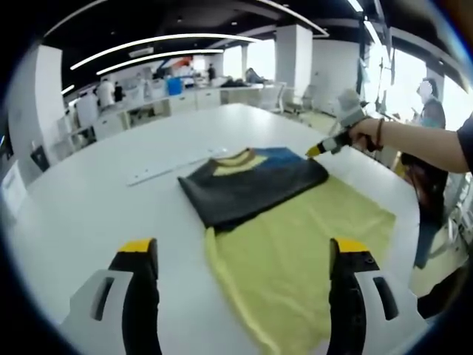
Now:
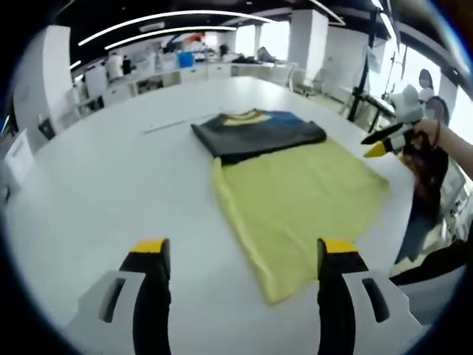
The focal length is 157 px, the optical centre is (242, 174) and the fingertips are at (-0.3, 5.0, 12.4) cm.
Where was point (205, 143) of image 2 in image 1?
[194, 204]
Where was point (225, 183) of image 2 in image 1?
[221, 257]
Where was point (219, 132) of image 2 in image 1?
[209, 186]
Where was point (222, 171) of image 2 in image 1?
[217, 244]
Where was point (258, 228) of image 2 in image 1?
[261, 306]
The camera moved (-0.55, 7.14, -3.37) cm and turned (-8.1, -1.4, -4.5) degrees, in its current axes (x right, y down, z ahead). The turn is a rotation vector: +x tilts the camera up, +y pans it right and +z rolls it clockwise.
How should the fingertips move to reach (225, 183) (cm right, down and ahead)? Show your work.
Same point in image 1: (221, 257)
Lens distortion: too large to triangulate
Depth by eye ~ 24.6 cm
Right of the camera = (x - centre x) * depth / focal length = (225 - 242) * 24.6 / 157 = -2.7 cm
Down from the camera = (y - centre y) * depth / focal length = (183 - 174) * 24.6 / 157 = 1.4 cm
Offset = (right, down, depth) - fingertips = (-2.7, 1.4, 24.6) - (-0.3, 5.0, 12.4) = (-2.4, -3.6, 12.2) cm
Between the fingers? no
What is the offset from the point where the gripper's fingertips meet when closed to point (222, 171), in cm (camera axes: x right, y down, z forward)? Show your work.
Same point in image 1: (217, 244)
Lens distortion: too large to triangulate
Depth by eye ~ 26.3 cm
Right of the camera = (x - centre x) * depth / focal length = (222 - 242) * 26.3 / 157 = -3.4 cm
Down from the camera = (y - centre y) * depth / focal length = (171 - 174) * 26.3 / 157 = -0.5 cm
Offset = (right, down, depth) - fingertips = (-3.4, -0.5, 26.3) - (-0.3, 5.0, 12.4) = (-3.1, -5.5, 13.9) cm
Between the fingers? no
